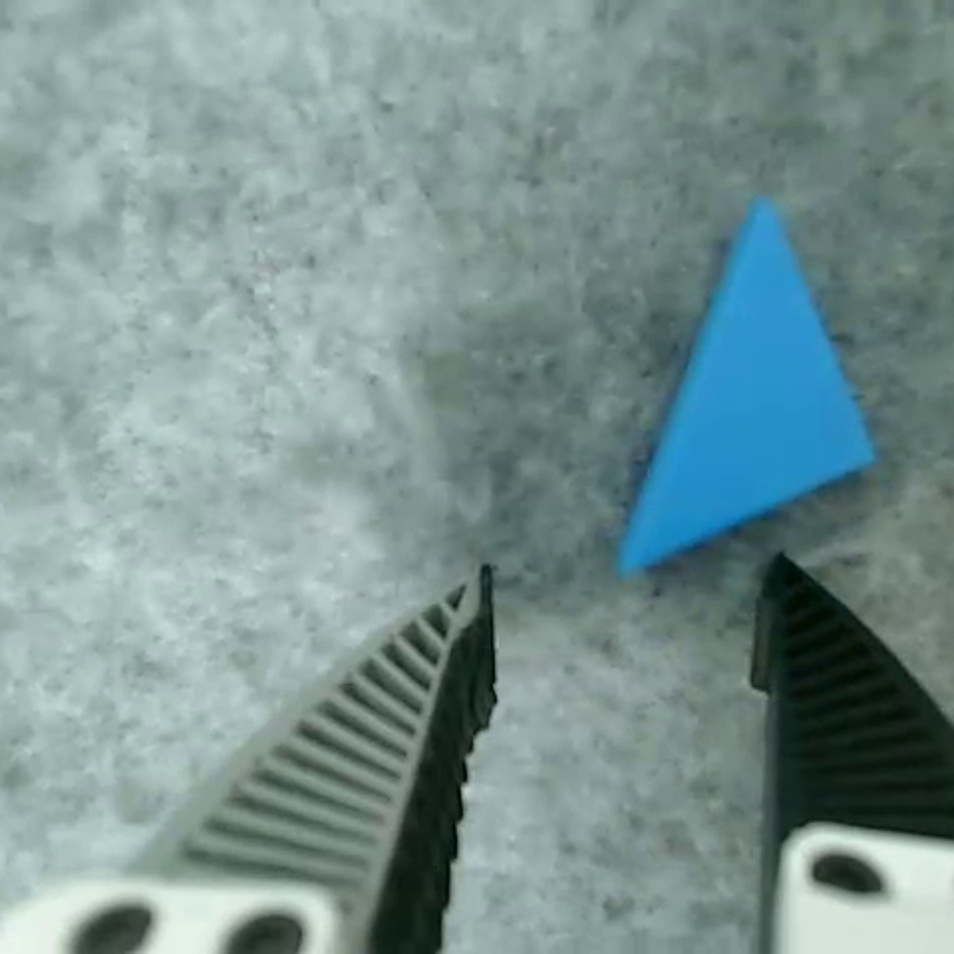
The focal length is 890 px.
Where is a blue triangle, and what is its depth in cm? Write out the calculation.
Location: (754, 398)
Edge pixels: (680, 381), (871, 454)
Size in the image = √((871 - 680)² + (454 - 381)²) = 204 px
True size ≈ 2.5 cm
Distance = focal length × true size / size in the image = 890 × 2.5 / 204 = 10.9 cm
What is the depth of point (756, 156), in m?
0.108
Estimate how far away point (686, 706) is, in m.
0.128
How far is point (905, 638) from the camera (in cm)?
12.7
